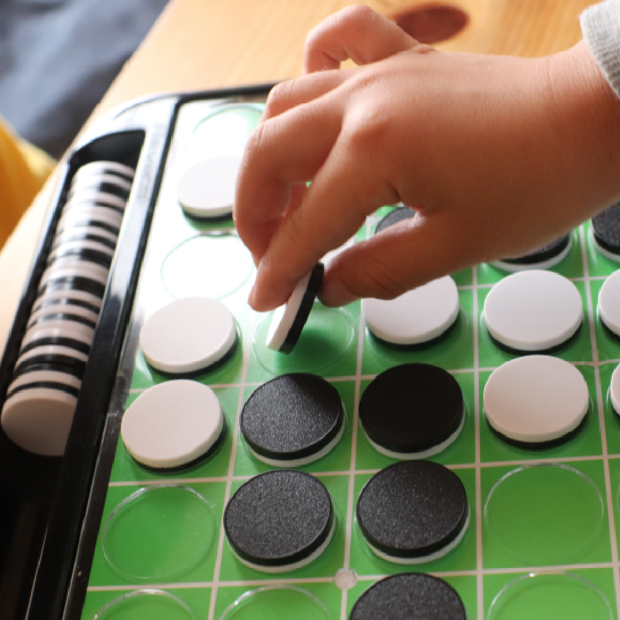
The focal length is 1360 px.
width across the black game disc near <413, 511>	33 millimeters
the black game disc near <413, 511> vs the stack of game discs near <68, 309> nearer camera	The black game disc
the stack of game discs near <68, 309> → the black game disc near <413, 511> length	159 millimeters
